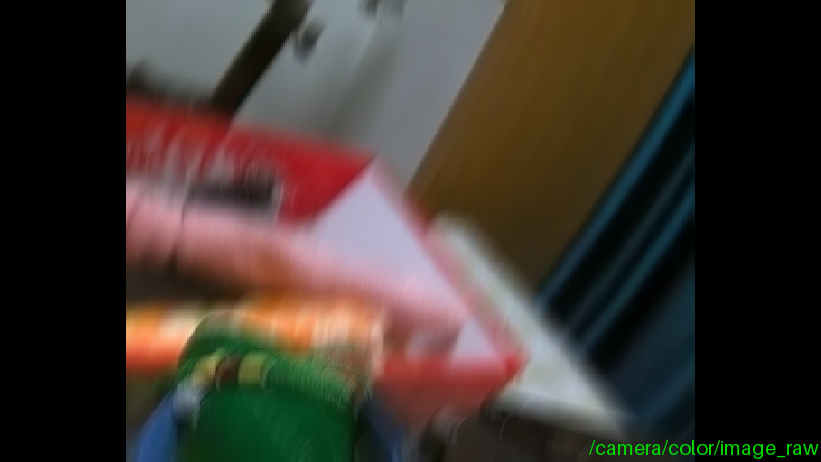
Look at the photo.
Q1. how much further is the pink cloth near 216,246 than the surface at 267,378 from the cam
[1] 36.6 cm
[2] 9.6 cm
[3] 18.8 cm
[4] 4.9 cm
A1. [3]

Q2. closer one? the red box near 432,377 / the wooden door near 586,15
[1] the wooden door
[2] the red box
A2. [2]

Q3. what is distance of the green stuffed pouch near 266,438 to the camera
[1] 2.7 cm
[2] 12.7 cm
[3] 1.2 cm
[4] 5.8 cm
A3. [2]

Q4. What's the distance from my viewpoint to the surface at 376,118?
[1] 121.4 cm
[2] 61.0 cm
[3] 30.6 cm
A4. [1]

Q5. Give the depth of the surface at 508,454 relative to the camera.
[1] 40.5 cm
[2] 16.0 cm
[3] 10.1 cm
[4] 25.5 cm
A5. [3]

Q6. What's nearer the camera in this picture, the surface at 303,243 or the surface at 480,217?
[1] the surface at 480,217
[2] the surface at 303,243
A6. [2]

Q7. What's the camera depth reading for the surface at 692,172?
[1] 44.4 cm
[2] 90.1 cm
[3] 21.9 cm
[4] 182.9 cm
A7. [2]

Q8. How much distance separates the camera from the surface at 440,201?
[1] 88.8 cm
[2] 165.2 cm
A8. [1]

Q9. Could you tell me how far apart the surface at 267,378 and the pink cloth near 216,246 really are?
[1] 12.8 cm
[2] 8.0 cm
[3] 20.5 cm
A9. [3]

